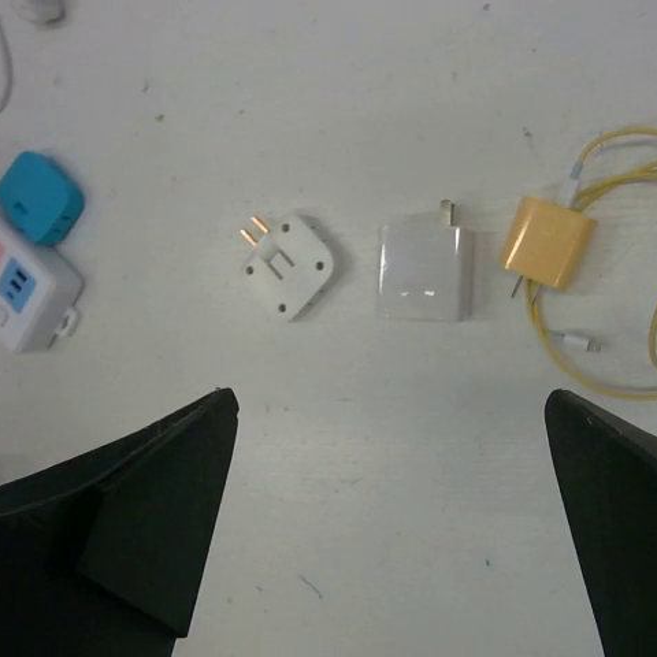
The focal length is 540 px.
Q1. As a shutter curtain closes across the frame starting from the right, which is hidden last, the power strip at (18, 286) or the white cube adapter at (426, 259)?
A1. The power strip

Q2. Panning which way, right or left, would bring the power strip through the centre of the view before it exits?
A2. Left

